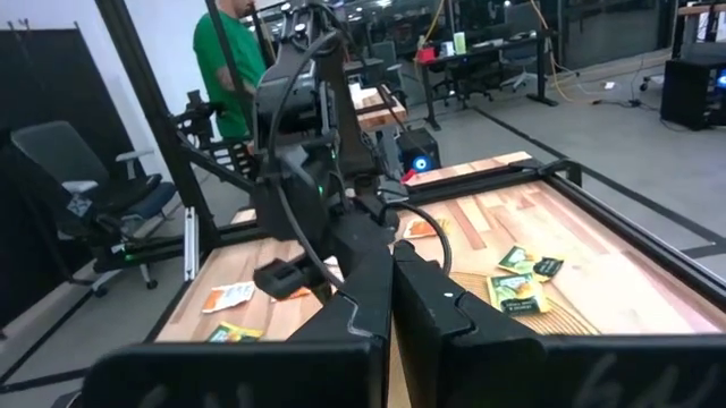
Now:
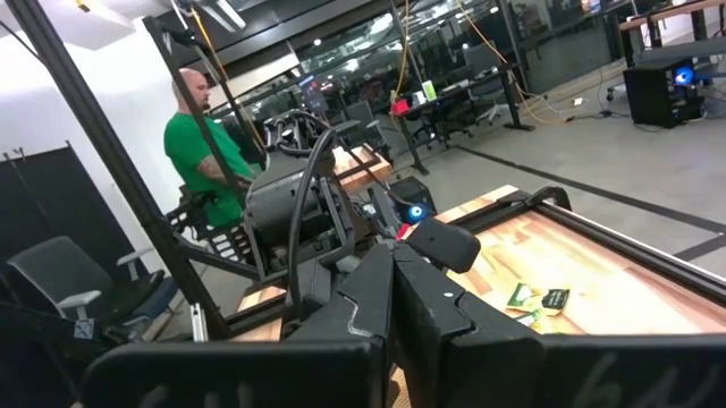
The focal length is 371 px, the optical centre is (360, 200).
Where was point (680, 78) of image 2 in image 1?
[722, 80]
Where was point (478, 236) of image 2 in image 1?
[482, 194]
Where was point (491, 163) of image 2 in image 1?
[505, 131]
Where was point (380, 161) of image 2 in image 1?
[396, 105]
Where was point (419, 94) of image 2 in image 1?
[448, 45]
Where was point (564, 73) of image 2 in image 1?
[603, 52]
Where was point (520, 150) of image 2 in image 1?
[537, 123]
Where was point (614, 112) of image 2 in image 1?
[643, 103]
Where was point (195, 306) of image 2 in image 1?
[190, 210]
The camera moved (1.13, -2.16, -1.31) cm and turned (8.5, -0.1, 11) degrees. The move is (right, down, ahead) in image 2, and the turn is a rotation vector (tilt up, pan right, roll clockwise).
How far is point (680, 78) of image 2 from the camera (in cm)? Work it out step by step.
Match in image 1: (722, 80)
Lens distortion: small
With the camera's turn undone = (722, 80) rotated by (-8.5, 0.1, -11) degrees = (683, 75)
Disparity in x = 683 - 680 = 3 px, too small to triangulate
Estimated depth ≈ 276.3 cm
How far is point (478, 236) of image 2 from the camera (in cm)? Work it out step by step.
Match in image 1: (482, 194)
Lens distortion: small
With the camera's turn undone = (482, 194) rotated by (-8.5, 0.1, -11) degrees = (485, 226)
Disparity in y = 226 - 236 = -10 px
Pixels from centre = 226 - 200 = 26 px
Depth = (focal length × move down - pixels from centre × move ahead) / disparity = (371 × (-2.16) - 26 × (-1.31)) / (-10) = (-801.36 - (-34.06)) / (-10) = -767.3 / (-10) = 76.7 cm
